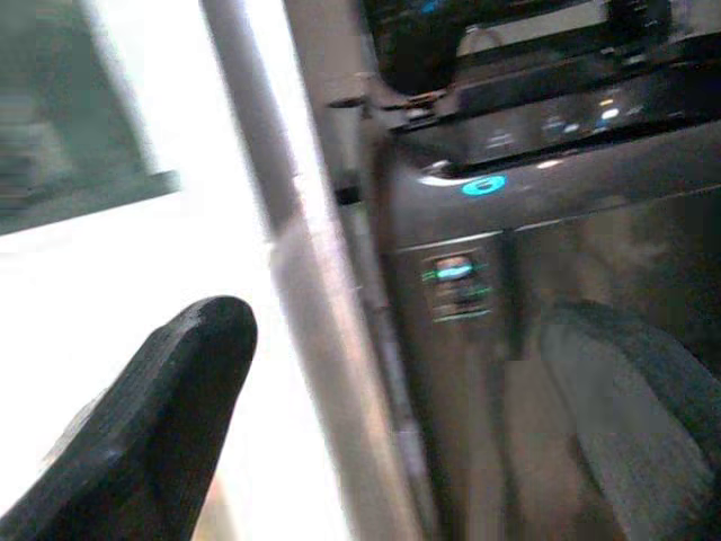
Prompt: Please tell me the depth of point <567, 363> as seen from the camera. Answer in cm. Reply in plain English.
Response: The depth is 9.3 cm.

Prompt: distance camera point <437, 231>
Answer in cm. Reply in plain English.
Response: 35.6 cm.

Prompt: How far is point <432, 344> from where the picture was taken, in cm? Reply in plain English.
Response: The camera is 38.3 cm from point <432, 344>.

